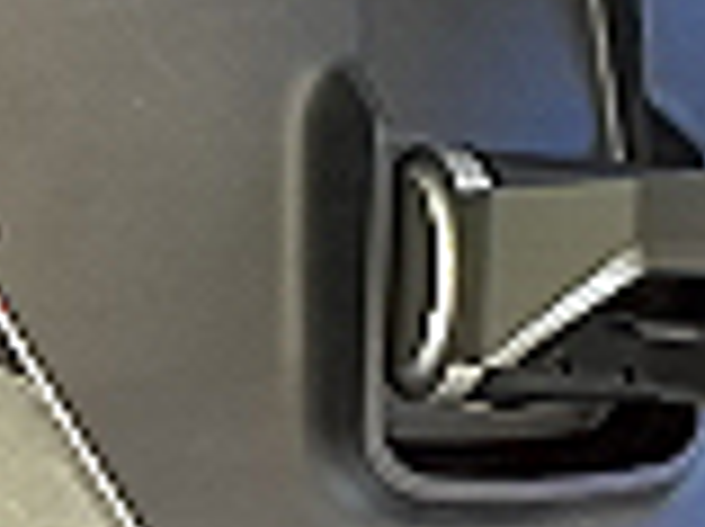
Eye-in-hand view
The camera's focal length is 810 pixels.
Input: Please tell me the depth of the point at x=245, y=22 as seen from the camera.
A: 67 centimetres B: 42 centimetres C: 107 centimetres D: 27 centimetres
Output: B
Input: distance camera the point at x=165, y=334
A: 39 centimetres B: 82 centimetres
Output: A
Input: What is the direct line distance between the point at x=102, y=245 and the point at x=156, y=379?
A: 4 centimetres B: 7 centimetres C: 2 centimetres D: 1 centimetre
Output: B
